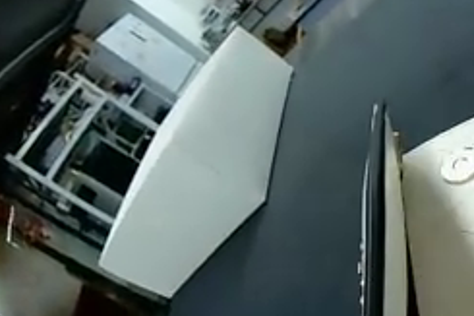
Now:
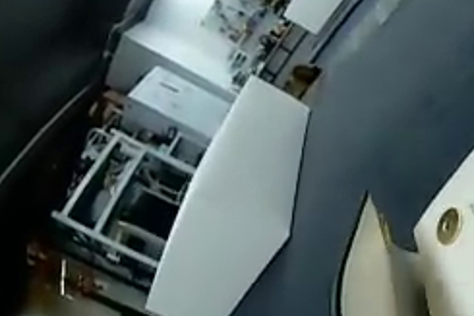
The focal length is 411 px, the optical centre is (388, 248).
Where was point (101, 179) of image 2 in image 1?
[59, 124]
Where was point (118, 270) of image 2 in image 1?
[67, 220]
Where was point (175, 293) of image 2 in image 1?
[131, 250]
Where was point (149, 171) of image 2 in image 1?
[108, 120]
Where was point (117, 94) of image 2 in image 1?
[85, 37]
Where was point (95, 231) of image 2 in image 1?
[47, 178]
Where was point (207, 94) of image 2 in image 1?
[175, 46]
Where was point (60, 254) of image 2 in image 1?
[10, 200]
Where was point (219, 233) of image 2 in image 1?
[188, 189]
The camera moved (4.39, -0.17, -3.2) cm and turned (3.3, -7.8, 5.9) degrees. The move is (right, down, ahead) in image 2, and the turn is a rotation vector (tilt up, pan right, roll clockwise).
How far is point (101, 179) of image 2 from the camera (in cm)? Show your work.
Same point in image 1: (59, 124)
Lens distortion: too large to triangulate
Depth by eye ~ 320.4 cm
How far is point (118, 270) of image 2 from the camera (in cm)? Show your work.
Same point in image 1: (67, 220)
Lens distortion: too large to triangulate
Depth by eye ~ 258.7 cm
